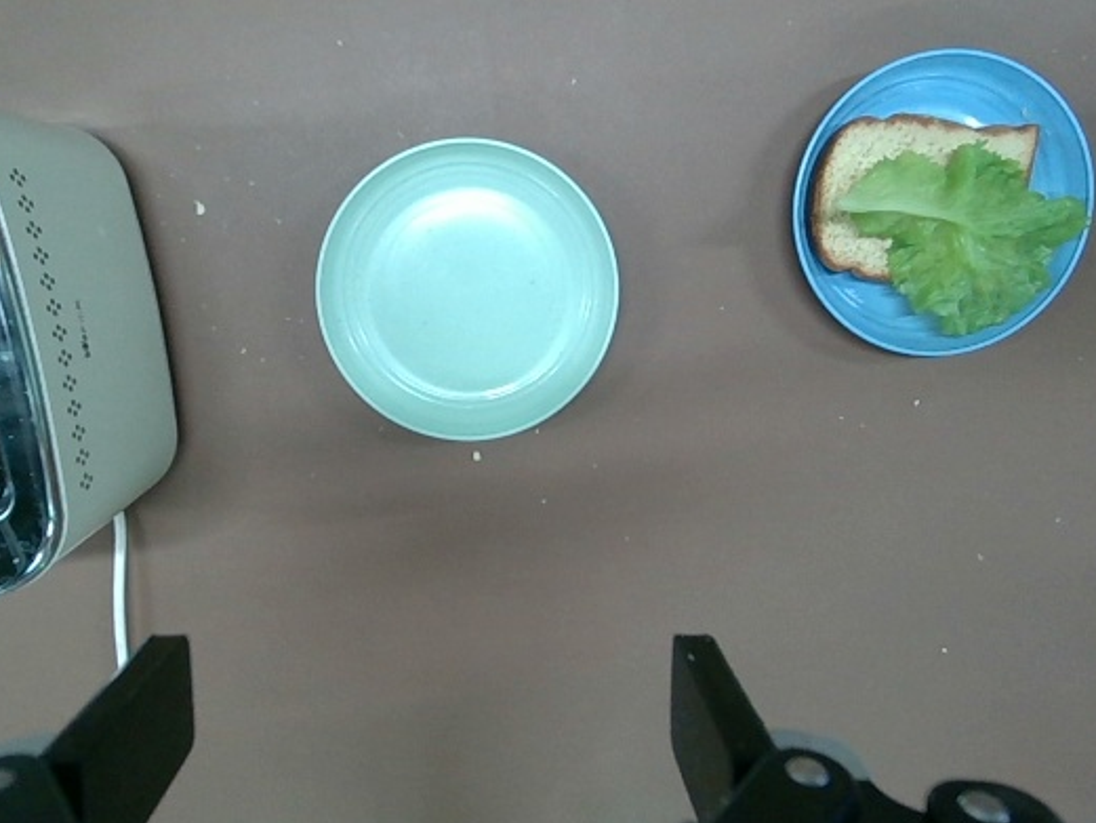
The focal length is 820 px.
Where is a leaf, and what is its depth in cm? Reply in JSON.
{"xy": [972, 234], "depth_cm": 51.1}
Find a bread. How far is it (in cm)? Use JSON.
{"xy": [869, 139], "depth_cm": 52.5}
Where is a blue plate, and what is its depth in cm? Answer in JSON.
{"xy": [968, 87], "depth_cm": 53.6}
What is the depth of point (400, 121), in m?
0.542
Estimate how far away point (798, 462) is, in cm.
58.0
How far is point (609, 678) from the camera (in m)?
0.604
